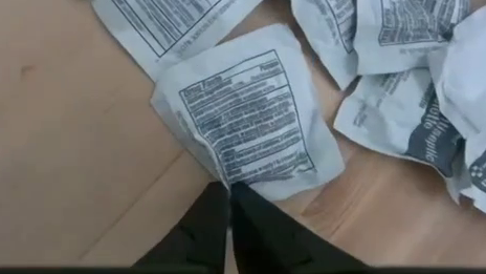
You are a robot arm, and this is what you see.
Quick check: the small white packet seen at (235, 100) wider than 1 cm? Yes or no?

Yes

